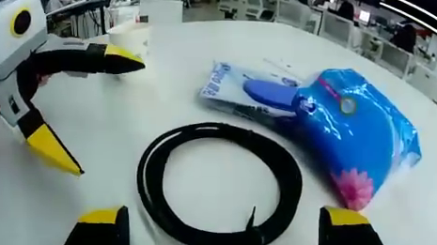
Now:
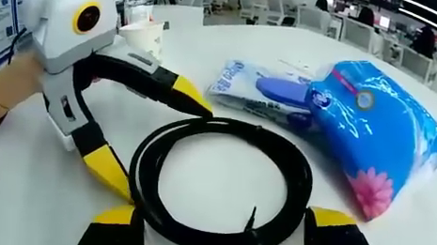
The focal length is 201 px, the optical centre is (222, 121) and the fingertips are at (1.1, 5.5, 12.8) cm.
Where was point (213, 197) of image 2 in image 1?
[213, 199]
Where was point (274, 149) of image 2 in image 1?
[266, 152]
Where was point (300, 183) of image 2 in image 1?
[291, 183]
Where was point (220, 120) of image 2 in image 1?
[211, 125]
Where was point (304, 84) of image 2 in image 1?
[288, 86]
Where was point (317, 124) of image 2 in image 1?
[303, 126]
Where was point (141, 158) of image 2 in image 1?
[144, 166]
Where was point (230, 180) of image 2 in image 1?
[228, 183]
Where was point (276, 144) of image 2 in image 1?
[268, 147]
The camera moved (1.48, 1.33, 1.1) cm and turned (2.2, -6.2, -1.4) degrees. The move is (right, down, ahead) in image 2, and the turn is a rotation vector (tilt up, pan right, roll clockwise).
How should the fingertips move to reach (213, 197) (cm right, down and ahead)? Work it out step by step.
Same point in image 1: (213, 199)
Lens distortion: small
Without the rotation = (213, 199) rotated by (-2.2, 6.2, 1.4) degrees = (233, 208)
Shift in x = 233 - 213 = 20 px
Pixels from centre = 233 - 222 = 11 px
Depth = (focal length * move right - pixels from centre * move ahead) / shift = (201 * 1.48 - 11 * 1.1) / 20 = (297.48 - 12.1) / 20 = 285.38 / 20 = 14.3 cm
Right of the camera: about -0.7 cm
Down from the camera: about 5.7 cm
Offset = (right, down, depth) - fingertips = (-0.7, 5.7, 14.3) - (1.1, 5.5, 12.8) = (-1.8, 0.2, 1.5) cm
Between the fingers? maybe
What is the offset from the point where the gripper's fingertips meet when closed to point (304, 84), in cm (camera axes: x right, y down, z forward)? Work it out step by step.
Same point in image 1: (288, 86)
Lens distortion: small
Without the rotation = (288, 86) rotated by (-2.2, 6.2, 1.4) degrees = (313, 95)
Shift in y = 95 - 84 = 11 px
Pixels from centre = 95 - 121 = -26 px
Depth = (focal length * move down - pixels from centre * move ahead) / shift = (201 * 1.33 - (-26) * 1.1) / 11 = (267.33 - (-28.6)) / 11 = 295.93 / 11 = 26.9 cm
Right of the camera: about 11.8 cm
Down from the camera: about -5.3 cm
Offset = (right, down, depth) - fingertips = (11.8, -5.3, 26.9) - (1.1, 5.5, 12.8) = (10.7, -10.8, 14.1) cm
Between the fingers? no
